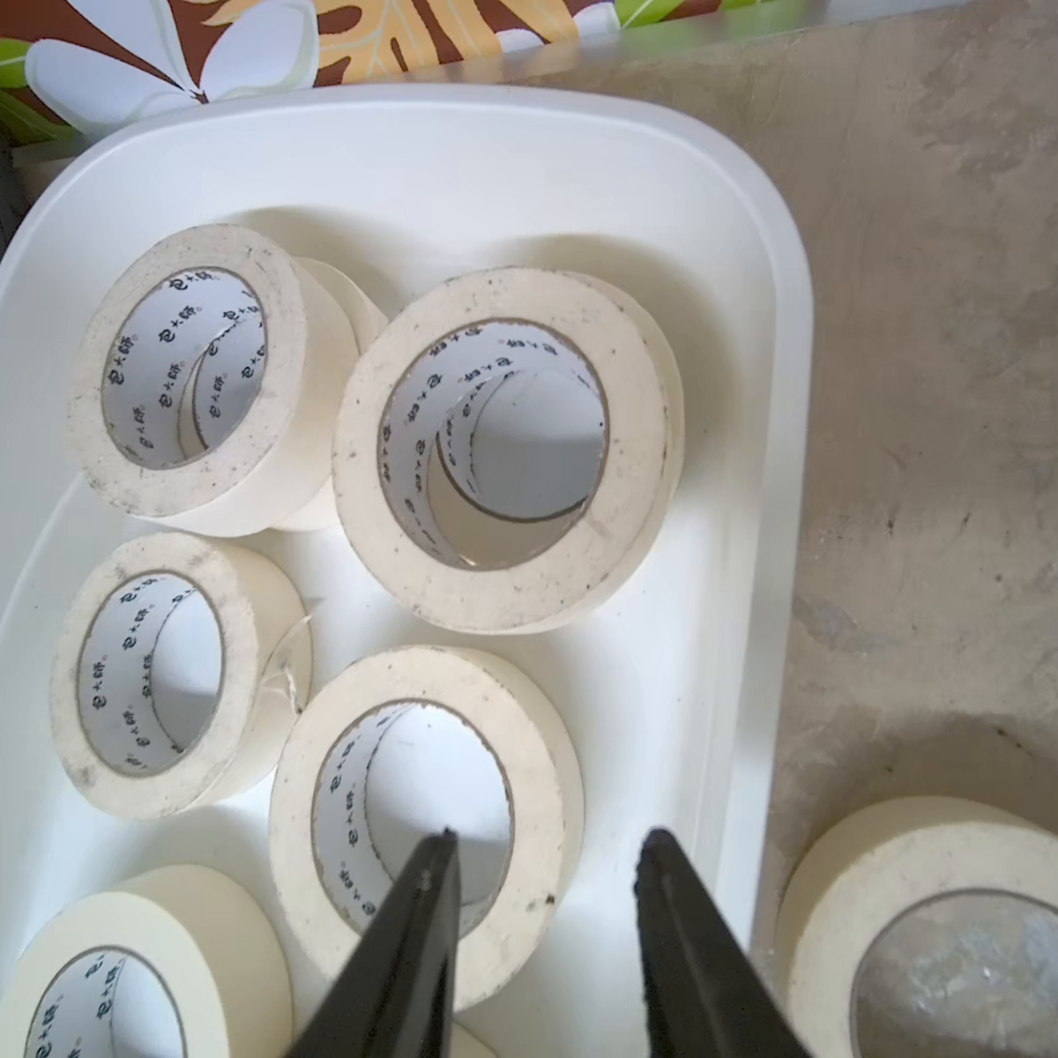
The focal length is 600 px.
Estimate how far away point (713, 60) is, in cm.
28.9
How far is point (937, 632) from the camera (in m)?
0.219
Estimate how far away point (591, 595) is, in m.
0.183
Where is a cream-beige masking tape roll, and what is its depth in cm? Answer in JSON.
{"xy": [917, 850], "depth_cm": 17.8}
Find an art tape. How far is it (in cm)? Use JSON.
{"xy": [218, 350], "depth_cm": 28.6}
